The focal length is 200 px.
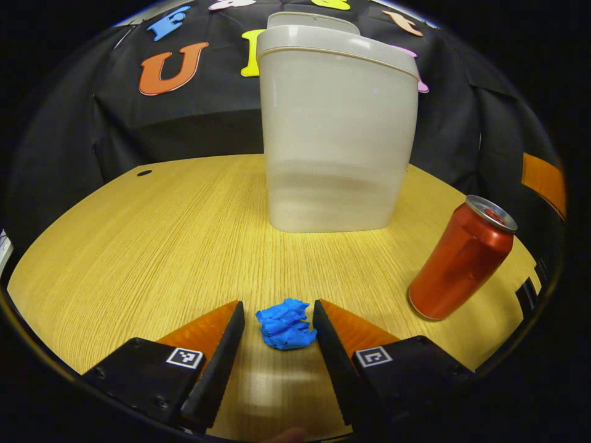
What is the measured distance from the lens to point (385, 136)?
0.583 ft

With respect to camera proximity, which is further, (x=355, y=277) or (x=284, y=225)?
(x=284, y=225)

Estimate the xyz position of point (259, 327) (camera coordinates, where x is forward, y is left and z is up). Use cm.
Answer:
(13.4, 2.7, -9.6)

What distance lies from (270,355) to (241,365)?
0.025 metres

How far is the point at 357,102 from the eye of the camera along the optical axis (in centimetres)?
15.3

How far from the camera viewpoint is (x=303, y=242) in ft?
0.762

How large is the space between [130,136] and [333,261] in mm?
840

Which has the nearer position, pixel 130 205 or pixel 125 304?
pixel 125 304

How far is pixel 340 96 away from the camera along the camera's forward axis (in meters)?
0.149

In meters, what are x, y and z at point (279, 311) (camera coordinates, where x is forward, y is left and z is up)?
(0.128, 0.011, -0.074)

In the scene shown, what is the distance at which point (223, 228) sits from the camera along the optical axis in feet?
0.813

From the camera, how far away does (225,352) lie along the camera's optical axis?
7.9 cm

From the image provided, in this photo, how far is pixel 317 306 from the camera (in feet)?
0.447

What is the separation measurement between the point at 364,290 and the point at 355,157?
0.153m

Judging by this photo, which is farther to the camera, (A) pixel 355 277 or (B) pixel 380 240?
(B) pixel 380 240

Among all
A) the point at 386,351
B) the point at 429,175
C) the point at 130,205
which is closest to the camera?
the point at 386,351

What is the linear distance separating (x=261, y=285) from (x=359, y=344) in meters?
0.112

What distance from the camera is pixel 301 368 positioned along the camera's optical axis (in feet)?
0.340

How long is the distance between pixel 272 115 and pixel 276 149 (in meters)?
0.041

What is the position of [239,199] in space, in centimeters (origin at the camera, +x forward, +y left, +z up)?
(32.4, 9.5, 4.3)

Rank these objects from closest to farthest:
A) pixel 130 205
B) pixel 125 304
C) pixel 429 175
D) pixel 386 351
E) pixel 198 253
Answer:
pixel 386 351 < pixel 125 304 < pixel 198 253 < pixel 130 205 < pixel 429 175

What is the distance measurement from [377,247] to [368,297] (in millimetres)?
85

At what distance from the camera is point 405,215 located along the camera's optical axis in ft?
0.970
